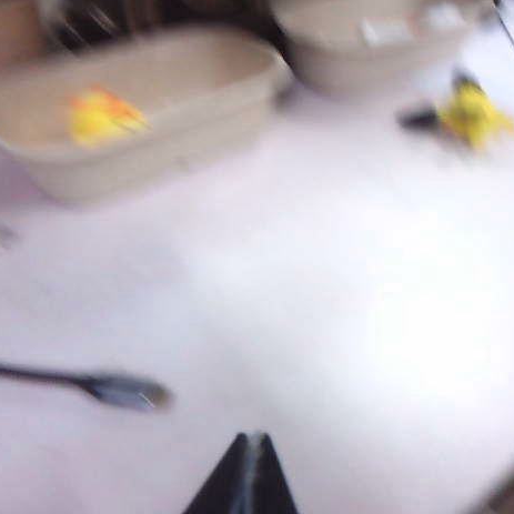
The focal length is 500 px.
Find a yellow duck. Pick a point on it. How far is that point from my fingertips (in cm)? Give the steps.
Where the fingertips would meet: pixel (255, 450), depth ≈ 9.5 cm
Yellow duck: pixel (101, 117), depth ≈ 30.5 cm
Forward = object depth − fingertip depth = 30.5 − 9.5 = 21.0 cm
Right of the fingertips ≈ -11.3 cm
Down from the fingertips ≈ -11.7 cm
Straight-line distance = √(forward² + right² + down²) = √(21.0² + (-11.3)² + (-11.7)²) = 26.6 cm
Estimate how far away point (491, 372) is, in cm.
21.8
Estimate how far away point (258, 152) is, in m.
0.34
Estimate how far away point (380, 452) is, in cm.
19.3
